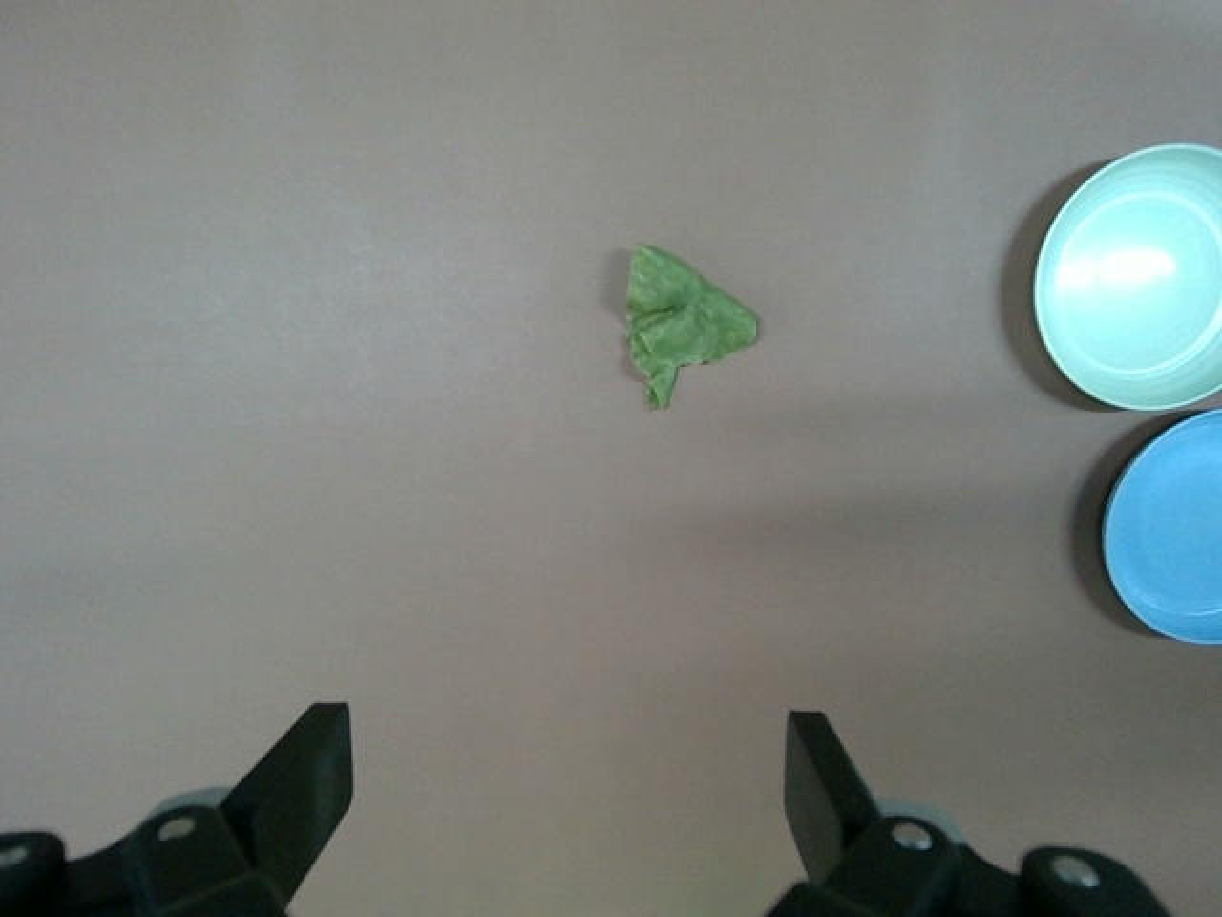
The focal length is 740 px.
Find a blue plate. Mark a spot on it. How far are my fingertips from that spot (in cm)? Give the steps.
Where the fingertips would meet: pixel (570, 746), depth ≈ 16.4 cm
Blue plate: pixel (1165, 507), depth ≈ 61.0 cm
Forward = object depth - fingertip depth = 61.0 - 16.4 = 44.6 cm
Right of the fingertips ≈ 46.6 cm
Down from the fingertips ≈ -2.9 cm
Distance = sqrt(forward^2 + right^2 + down^2) = sqrt(44.6^2 + 46.6^2 + (-2.9)^2) = 64.6 cm
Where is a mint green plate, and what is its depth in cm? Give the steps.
Position in the image: (1131, 256)
Opposite edges: (1128, 155), (1128, 407)
Apparent size = 407 - 155 = 252 px
True size ≈ 19.2 cm
Depth = focal length * true size / apparent size = 740 * 19.2 / 252 = 56.4 cm
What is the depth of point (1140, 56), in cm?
56.4
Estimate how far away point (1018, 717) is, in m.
0.642
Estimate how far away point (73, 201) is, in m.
0.569
